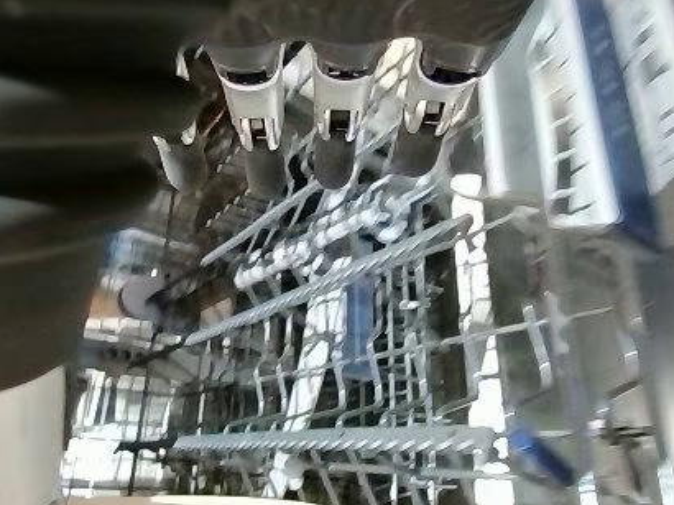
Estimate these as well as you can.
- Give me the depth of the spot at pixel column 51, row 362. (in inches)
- approx. 2.6 inches
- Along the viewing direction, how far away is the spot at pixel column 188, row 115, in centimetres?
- approx. 6.5 centimetres
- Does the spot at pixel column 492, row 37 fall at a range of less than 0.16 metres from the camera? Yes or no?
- yes
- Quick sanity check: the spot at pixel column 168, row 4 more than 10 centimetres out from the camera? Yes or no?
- no
